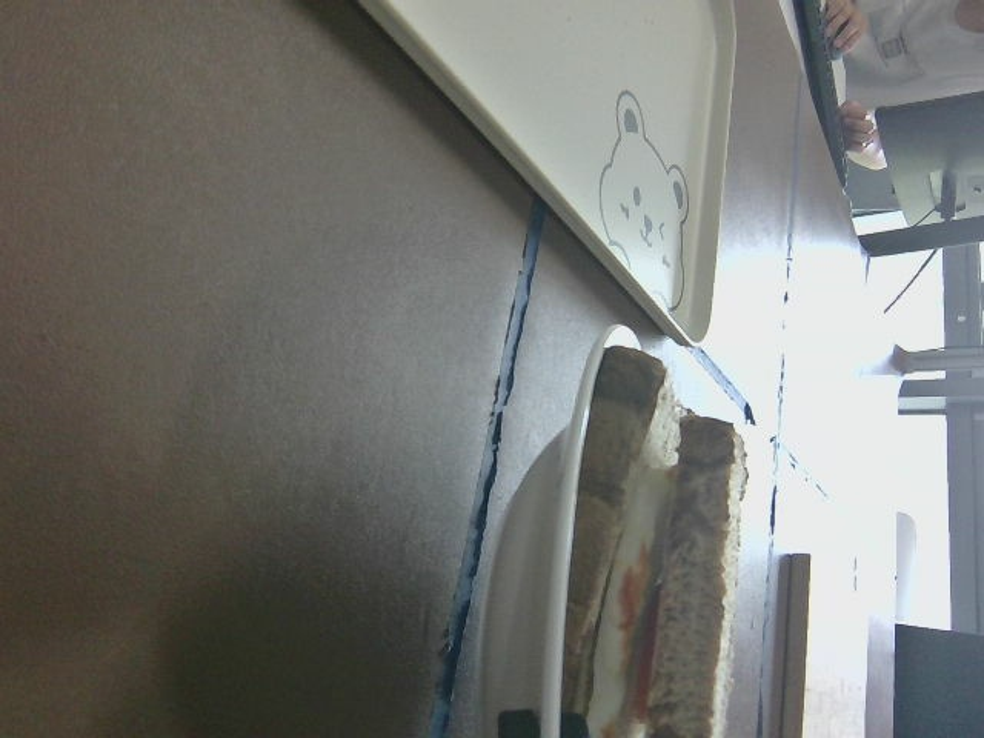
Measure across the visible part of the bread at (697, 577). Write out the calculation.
Actual size ≈ 1.7 cm
Endpoints: (663, 575), (735, 581)
Apparent size = sqrt((735 - 663)^2 + (581 - 575)^2) = 72 px
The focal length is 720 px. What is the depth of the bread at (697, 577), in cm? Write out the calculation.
Depth = focal length * actual size / apparent size = 720 * 1.7 / 72 = 17.0 cm
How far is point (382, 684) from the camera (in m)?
0.213
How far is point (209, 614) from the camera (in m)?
0.168
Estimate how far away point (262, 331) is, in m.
0.184
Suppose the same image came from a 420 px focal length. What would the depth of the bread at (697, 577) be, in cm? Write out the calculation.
Depth = focal length * actual size / apparent size = 420 * 1.7 / 72 = 9.9 cm
